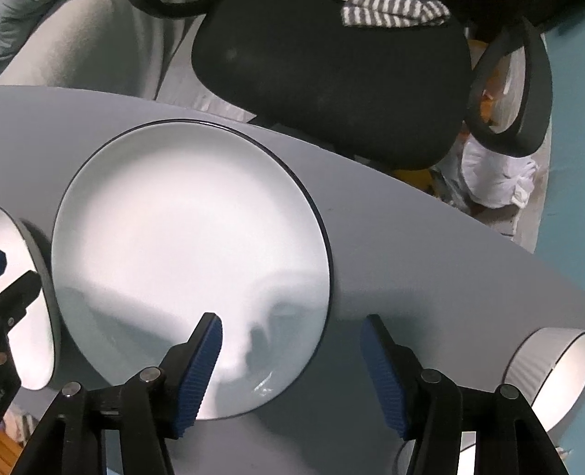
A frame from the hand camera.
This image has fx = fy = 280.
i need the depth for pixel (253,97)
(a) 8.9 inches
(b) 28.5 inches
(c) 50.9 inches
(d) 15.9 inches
(d)
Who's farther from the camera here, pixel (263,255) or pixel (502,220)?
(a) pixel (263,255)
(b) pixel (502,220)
(b)
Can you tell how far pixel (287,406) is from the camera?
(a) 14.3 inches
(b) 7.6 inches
(b)
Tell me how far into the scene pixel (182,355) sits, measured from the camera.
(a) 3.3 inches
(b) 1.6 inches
(a)
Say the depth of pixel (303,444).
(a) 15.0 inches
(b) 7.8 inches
(b)
